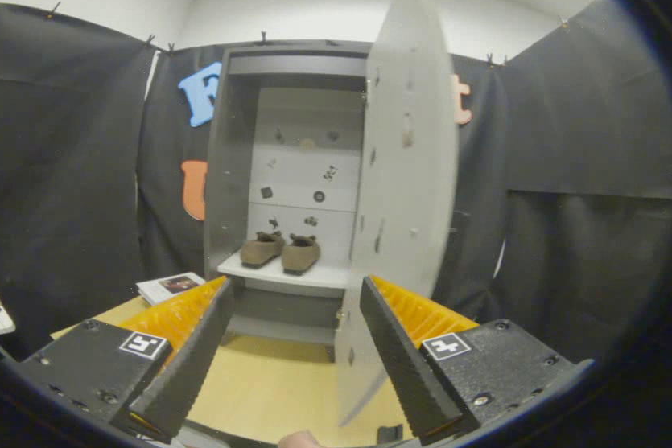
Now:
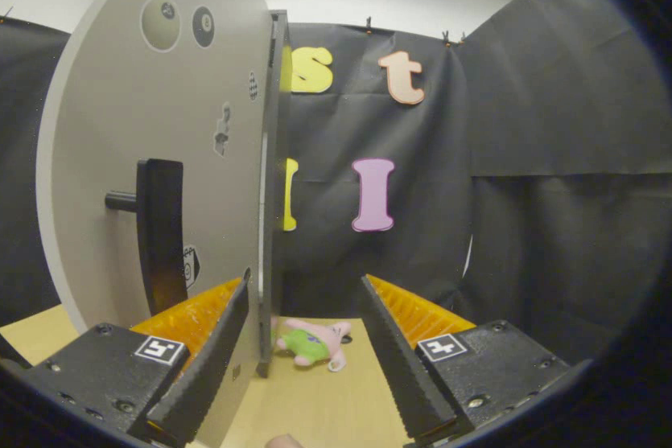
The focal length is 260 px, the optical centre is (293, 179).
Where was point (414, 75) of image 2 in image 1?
[463, 96]
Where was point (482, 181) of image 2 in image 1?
[516, 195]
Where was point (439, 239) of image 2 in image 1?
[477, 243]
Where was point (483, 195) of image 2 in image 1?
[516, 207]
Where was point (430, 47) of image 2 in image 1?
[477, 69]
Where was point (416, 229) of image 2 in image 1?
[459, 235]
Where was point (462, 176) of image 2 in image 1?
[499, 189]
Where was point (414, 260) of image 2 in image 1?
[455, 261]
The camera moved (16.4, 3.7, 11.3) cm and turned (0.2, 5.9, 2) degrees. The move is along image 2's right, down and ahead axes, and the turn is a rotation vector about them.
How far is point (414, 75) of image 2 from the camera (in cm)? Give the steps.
Match in image 1: (463, 96)
Lens distortion: too large to triangulate
Estimated depth ≈ 86.8 cm
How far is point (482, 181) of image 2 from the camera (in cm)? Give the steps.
Match in image 1: (516, 195)
Lens distortion: too large to triangulate
Estimated depth ≈ 79.8 cm
